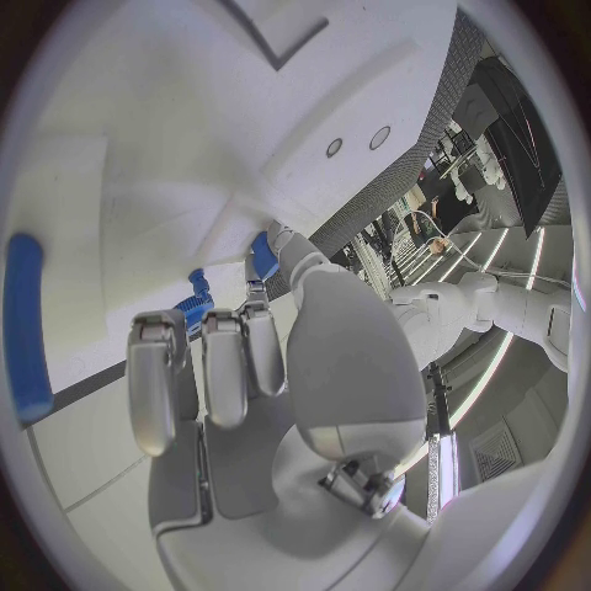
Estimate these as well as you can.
[request] Which one is more distant from the lens: the point at [190, 223] or the point at [289, 201]?
[reply] point at [289, 201]
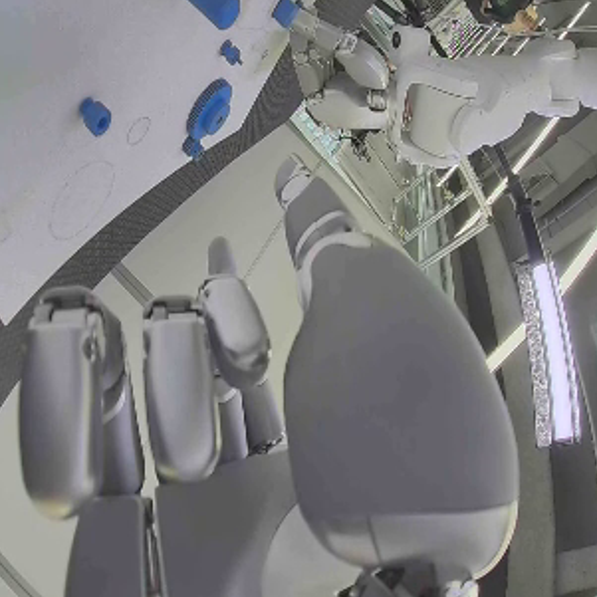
[request] Which one is more distant from the lens: the point at [250, 96] or the point at [157, 288]?
[reply] point at [157, 288]
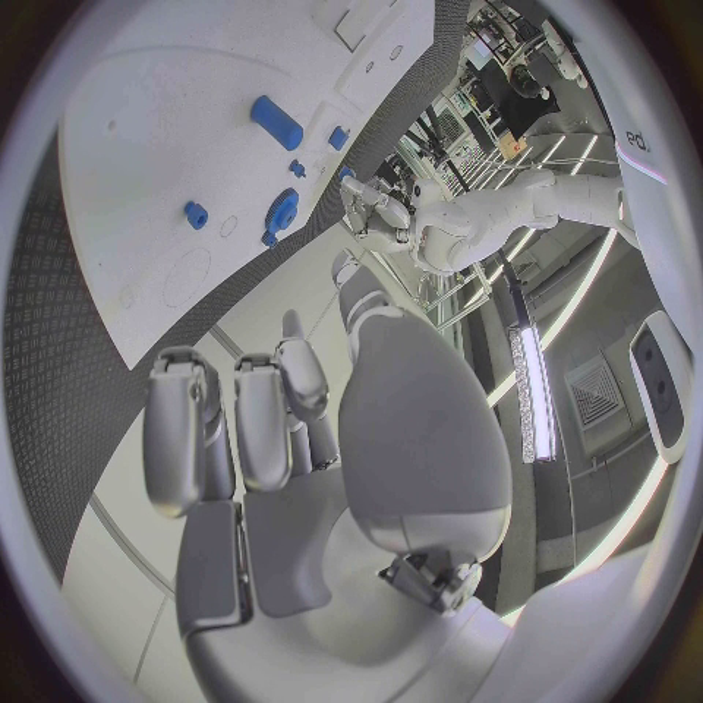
[request] Which one is more distant from the lens: the point at [510, 422] or the point at [498, 312]?
[reply] point at [498, 312]
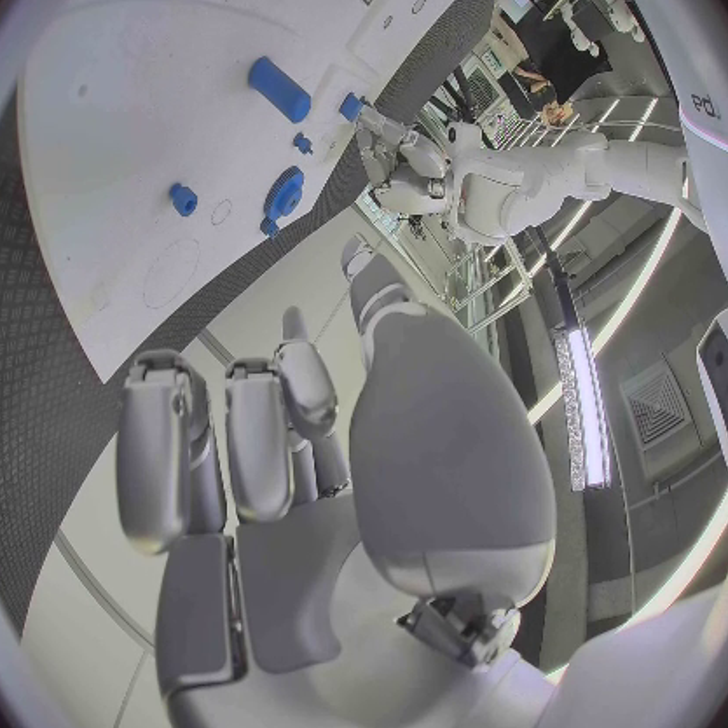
[request] Which one is more distant from the lens: the point at [240, 177] or the point at [220, 341]?
[reply] point at [220, 341]
